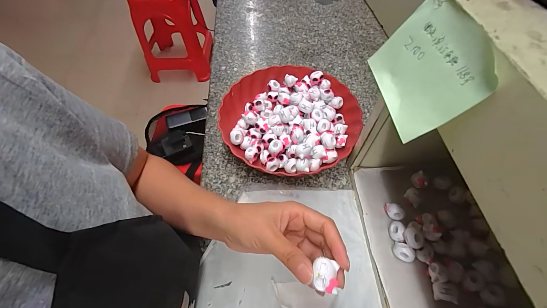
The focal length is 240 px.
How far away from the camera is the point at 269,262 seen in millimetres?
332

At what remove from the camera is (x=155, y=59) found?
1.63 metres

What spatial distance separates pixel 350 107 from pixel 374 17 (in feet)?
1.30

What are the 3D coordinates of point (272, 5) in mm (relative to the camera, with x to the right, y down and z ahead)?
(-3, -451, 734)

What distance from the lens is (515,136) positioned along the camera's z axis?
0.13 m

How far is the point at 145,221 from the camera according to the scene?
0.21 metres

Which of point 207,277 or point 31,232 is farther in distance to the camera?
point 207,277

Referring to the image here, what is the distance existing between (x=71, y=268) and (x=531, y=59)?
293mm

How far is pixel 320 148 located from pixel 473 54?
240mm

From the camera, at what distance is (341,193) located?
38.4 centimetres

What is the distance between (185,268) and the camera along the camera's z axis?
0.824 feet

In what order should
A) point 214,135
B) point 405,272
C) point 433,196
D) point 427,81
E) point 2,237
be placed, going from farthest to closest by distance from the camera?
point 214,135 → point 433,196 → point 405,272 → point 427,81 → point 2,237

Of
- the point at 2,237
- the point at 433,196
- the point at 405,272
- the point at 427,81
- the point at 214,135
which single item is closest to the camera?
the point at 2,237

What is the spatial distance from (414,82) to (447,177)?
0.24 meters

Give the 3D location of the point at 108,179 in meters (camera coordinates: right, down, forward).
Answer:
(-0.143, 0.022, 0.209)

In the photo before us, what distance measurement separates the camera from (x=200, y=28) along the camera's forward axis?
1.87 meters

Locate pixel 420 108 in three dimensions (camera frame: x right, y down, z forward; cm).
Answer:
(10.8, -3.4, 17.8)

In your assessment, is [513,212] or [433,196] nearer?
[513,212]

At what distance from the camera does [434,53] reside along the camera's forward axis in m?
0.18

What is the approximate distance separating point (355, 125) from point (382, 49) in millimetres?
209

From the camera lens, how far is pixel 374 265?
1.045ft

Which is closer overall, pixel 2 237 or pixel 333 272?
pixel 2 237

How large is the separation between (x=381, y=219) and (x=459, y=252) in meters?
0.10
